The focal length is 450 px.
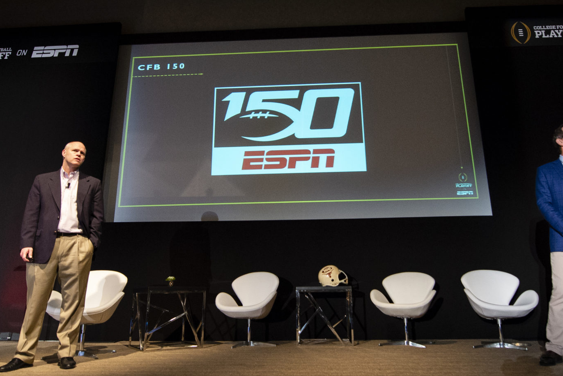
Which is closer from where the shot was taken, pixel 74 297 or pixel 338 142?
pixel 74 297

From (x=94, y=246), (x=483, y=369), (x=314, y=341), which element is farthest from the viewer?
(x=314, y=341)

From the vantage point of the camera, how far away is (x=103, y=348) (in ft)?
13.2

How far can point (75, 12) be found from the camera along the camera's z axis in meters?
5.38

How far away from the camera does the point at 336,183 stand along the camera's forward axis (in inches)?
182

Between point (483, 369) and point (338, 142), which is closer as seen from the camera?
point (483, 369)

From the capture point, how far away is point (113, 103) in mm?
5080

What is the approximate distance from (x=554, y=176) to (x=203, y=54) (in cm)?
374

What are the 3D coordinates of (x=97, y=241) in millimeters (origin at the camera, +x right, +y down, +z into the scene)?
(-1266, 368, 3174)

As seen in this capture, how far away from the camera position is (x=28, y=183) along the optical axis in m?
4.96

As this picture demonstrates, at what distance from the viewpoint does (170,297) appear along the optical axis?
462cm

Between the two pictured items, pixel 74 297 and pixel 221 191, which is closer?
pixel 74 297

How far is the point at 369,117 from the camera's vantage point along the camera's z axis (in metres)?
4.71

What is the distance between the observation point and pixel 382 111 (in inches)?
186

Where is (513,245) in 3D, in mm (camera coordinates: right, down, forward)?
(2298, 563, 4407)

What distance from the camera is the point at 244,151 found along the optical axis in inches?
187

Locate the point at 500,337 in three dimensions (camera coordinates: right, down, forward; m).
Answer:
(1.79, 1.22, 3.66)

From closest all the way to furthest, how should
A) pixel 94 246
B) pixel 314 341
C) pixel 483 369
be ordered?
1. pixel 483 369
2. pixel 94 246
3. pixel 314 341

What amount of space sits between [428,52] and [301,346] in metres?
3.35

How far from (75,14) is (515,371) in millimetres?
5631

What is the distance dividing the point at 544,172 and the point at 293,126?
98.3 inches

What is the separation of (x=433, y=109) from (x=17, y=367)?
4.18 metres

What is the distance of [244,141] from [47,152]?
220 centimetres
